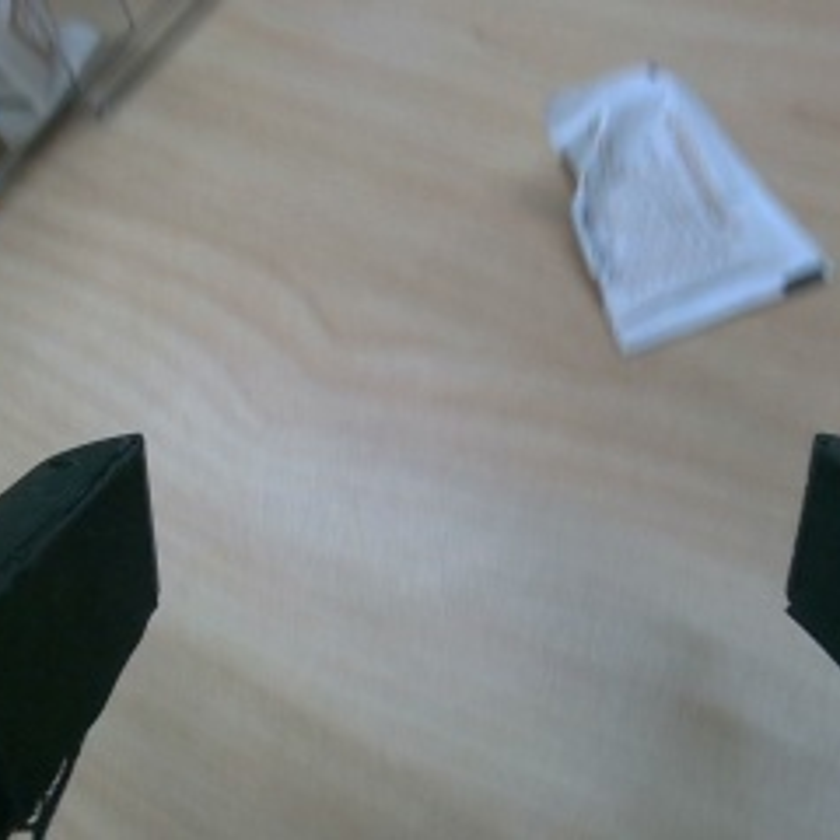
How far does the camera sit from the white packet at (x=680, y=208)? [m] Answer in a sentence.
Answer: Measured from the camera, the white packet at (x=680, y=208) is 0.174 m away.
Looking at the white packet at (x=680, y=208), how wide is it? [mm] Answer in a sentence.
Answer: Side to side, the width of the white packet at (x=680, y=208) is about 42 mm.
